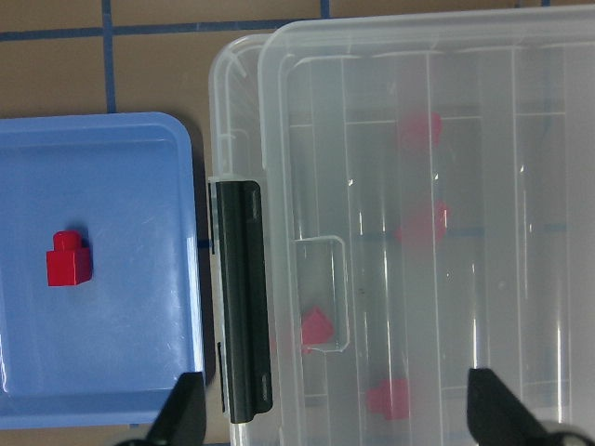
fingertip-to-red block seen at (69, 260) lateral offset: Left: 25.5 centimetres
the red block seen at (69, 260) forward offset from the gripper tips along the gripper's axis: 29.1 centimetres
